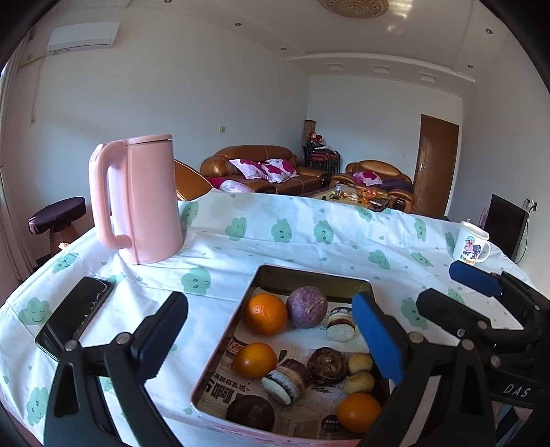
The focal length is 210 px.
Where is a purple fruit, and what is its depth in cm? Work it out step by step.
Pixel: (306, 303)
Endpoints: (287, 311), (327, 302)
Span in the image = √((327 − 287)² + (311 − 302)²) = 41 px
True span ≈ 4.4 cm
Distance from the camera = focal length × true span / span in the image = 210 × 4.4 / 41 = 22.5 cm
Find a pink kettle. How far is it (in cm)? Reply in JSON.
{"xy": [132, 171], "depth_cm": 26.1}
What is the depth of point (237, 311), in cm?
19.3
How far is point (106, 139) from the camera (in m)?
1.506
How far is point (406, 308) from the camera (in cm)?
25.5
